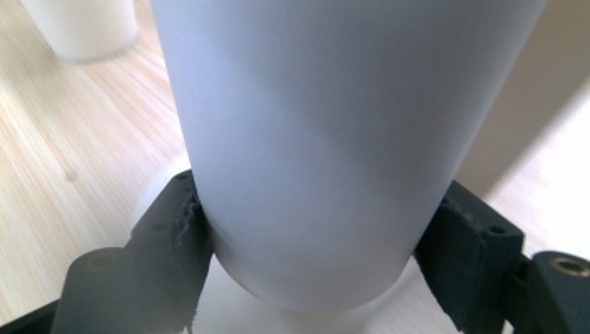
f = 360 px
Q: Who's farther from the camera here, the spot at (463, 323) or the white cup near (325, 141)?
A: the spot at (463, 323)
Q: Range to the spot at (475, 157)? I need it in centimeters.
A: 12.5 cm
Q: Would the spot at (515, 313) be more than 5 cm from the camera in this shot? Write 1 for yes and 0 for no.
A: 1
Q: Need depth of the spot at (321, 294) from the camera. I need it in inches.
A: 3.0 in
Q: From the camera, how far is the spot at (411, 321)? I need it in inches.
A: 5.4 in
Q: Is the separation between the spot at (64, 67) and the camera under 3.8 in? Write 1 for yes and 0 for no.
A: 0
